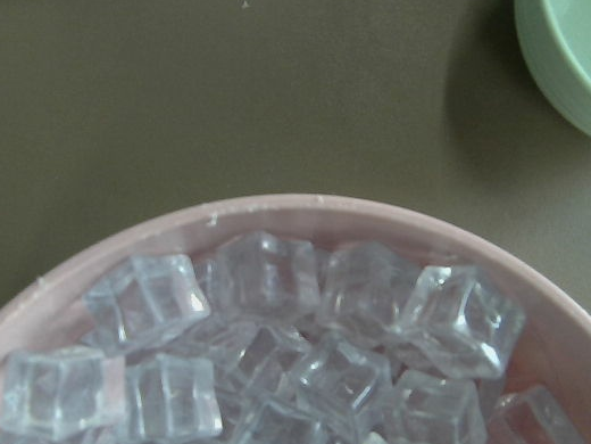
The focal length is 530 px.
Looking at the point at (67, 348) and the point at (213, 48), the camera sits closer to the point at (67, 348).
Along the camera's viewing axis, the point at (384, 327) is 14.8 cm out.
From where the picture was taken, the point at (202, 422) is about 14.8 cm away.
